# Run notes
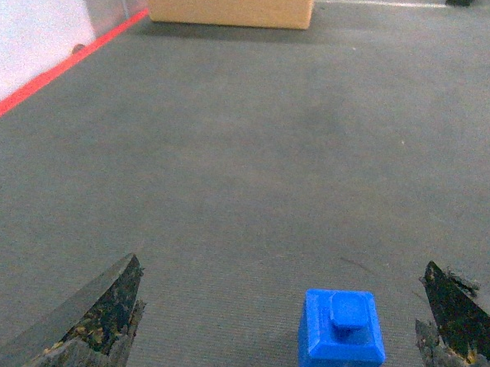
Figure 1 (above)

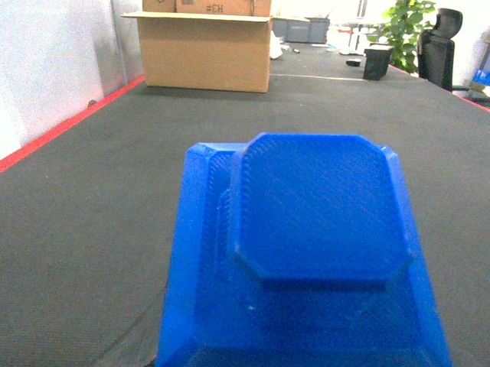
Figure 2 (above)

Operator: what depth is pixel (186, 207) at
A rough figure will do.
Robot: 7 centimetres
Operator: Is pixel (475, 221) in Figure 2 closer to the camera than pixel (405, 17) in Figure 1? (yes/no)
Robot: Yes
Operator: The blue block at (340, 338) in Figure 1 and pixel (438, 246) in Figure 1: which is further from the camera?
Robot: Pixel (438, 246) in Figure 1
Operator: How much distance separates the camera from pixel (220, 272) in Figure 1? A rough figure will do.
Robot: 32 centimetres
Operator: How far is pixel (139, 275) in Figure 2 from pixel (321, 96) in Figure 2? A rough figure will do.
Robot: 100 centimetres
